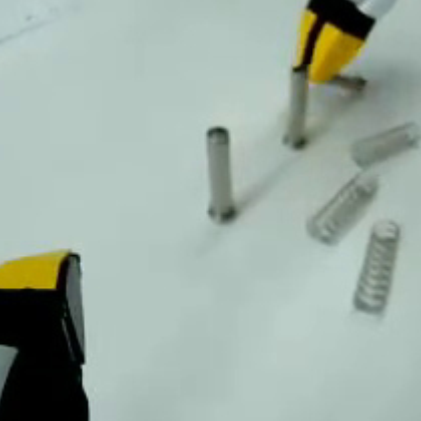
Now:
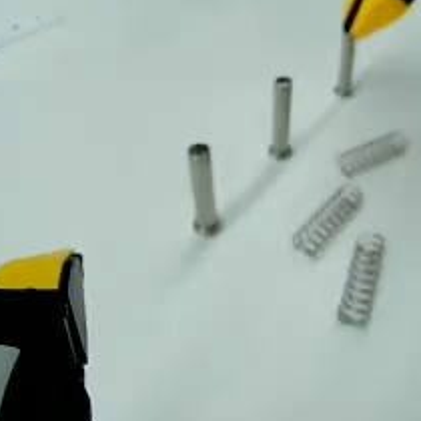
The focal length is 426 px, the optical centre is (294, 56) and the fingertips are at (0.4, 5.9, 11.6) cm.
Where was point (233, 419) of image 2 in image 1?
[246, 408]
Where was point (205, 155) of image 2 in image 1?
[223, 138]
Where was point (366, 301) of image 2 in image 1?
[383, 288]
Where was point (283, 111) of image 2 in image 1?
[299, 101]
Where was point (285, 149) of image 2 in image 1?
[300, 139]
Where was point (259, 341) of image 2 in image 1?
[274, 328]
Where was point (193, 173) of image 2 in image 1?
[210, 156]
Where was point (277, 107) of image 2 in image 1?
[293, 96]
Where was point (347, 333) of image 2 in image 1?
[362, 321]
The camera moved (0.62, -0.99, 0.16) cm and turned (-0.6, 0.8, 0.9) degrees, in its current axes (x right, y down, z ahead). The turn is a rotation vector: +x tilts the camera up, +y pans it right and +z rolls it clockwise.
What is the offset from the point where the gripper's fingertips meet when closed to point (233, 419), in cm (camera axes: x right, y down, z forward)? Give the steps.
In image 1: (246, 408)
Lens distortion: too large to triangulate
Depth ~ 12.7 cm
Right of the camera ~ -2.5 cm
Down from the camera ~ 15.1 cm
Offset = (right, down, depth) - fingertips = (-2.5, 15.1, 12.7) - (0.4, 5.9, 11.6) = (-2.9, 9.2, 1.1) cm
Between the fingers? no
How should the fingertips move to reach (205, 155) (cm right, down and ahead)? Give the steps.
In image 1: (223, 138)
Lens distortion: too large to triangulate
Depth ~ 19.9 cm
Right of the camera ~ -4.3 cm
Down from the camera ~ 4.8 cm
Offset = (right, down, depth) - fingertips = (-4.3, 4.8, 19.9) - (0.4, 5.9, 11.6) = (-4.7, -1.1, 8.3) cm
Between the fingers? no
